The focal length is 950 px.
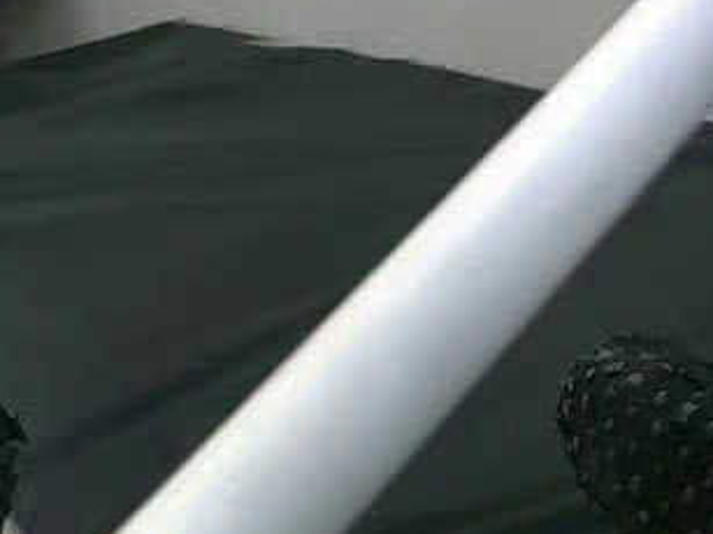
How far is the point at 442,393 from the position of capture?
0.667 feet

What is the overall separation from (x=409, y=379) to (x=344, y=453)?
21 millimetres

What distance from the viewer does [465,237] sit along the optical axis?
21.6 centimetres

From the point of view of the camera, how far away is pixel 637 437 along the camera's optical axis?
0.302 feet

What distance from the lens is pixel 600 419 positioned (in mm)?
99

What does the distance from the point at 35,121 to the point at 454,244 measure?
24.58 inches

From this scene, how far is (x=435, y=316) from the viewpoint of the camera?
204mm

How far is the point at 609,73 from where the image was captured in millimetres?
254

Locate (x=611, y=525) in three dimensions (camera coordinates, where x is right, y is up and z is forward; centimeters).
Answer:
(2.4, -2.5, 9.5)

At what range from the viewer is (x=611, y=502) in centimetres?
9.5

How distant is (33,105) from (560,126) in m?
0.65

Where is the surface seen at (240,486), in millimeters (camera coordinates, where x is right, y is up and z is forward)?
(-22, -42, 180)

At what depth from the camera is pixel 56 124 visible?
75.6 centimetres

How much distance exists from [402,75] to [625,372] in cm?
79.0

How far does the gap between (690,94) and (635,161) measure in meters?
0.03

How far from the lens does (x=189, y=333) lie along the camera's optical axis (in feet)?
1.38

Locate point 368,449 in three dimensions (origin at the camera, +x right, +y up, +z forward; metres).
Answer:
(0.002, -0.037, 0.191)
